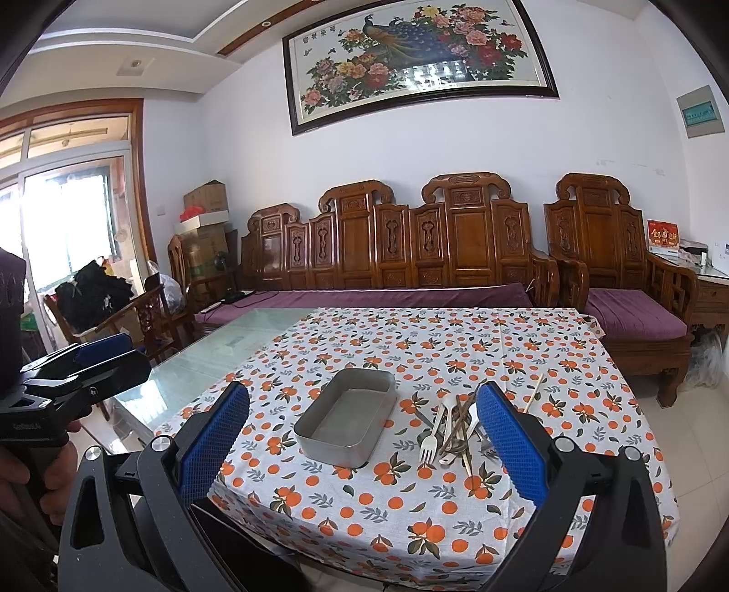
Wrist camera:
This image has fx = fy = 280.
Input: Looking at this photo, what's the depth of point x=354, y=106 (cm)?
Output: Approximately 151 centimeters.
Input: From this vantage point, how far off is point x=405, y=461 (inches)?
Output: Approximately 15 inches.
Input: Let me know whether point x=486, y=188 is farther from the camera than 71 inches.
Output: No.
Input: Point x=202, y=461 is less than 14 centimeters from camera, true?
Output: Yes.
